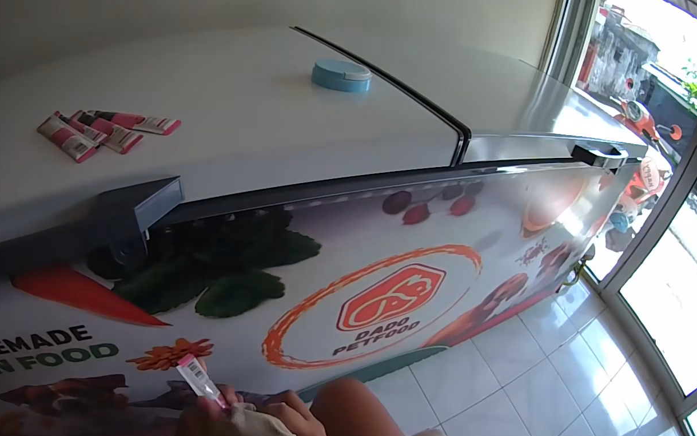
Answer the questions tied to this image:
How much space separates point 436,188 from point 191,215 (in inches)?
13.20

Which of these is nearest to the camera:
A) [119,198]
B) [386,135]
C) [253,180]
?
[119,198]

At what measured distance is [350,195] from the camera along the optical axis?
43.2 cm

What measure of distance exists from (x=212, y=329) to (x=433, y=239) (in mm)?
389

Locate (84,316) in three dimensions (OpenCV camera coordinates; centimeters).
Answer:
(-34.7, 12.5, 35.4)

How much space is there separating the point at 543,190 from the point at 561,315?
4.486ft

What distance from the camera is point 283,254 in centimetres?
45.0

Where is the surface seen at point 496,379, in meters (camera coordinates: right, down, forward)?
(0.568, 0.574, 1.118)

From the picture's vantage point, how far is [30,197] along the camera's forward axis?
0.791ft

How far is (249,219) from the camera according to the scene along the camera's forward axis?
38.7cm

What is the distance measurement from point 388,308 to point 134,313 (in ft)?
1.551

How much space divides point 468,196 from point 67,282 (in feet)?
1.934

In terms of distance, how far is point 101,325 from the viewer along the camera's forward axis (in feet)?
1.235

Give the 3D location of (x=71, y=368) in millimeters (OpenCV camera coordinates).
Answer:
(-441, 235, 394)

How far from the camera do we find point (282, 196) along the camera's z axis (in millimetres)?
387

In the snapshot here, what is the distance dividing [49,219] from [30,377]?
0.377 m

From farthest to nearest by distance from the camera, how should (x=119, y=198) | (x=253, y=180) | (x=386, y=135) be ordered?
(x=386, y=135), (x=253, y=180), (x=119, y=198)

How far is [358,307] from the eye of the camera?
62.0 centimetres

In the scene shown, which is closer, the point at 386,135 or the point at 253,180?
the point at 253,180

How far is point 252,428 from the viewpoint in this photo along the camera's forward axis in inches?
9.97

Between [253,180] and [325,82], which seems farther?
[325,82]

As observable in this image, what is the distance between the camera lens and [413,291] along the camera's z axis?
67.8 cm
